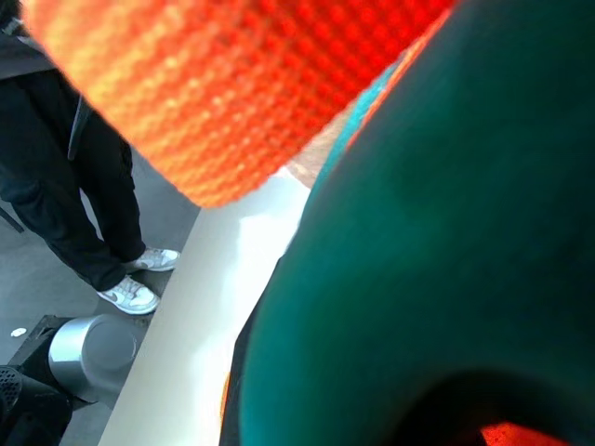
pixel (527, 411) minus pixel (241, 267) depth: -25.5 cm
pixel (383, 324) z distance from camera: 5.0 cm
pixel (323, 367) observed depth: 4.9 cm
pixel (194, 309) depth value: 29.2 cm
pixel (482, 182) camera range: 4.5 cm
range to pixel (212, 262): 32.8 cm
